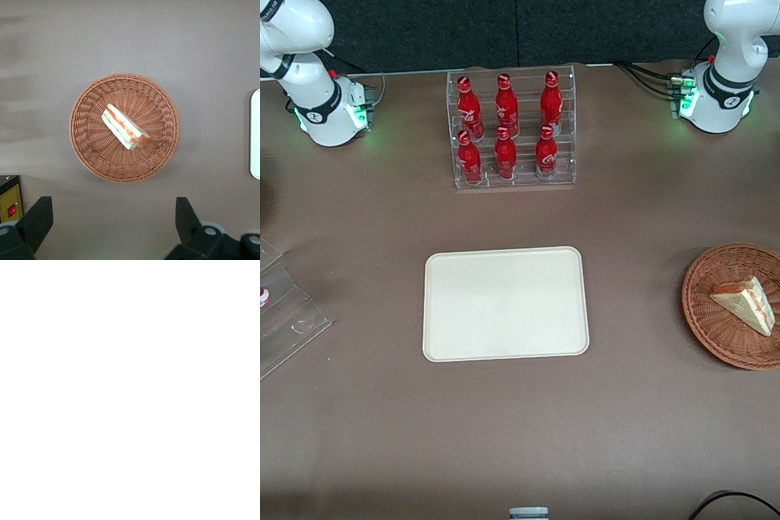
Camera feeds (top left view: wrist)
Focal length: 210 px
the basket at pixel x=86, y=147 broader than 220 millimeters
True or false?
true
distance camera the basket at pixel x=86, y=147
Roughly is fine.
23 inches
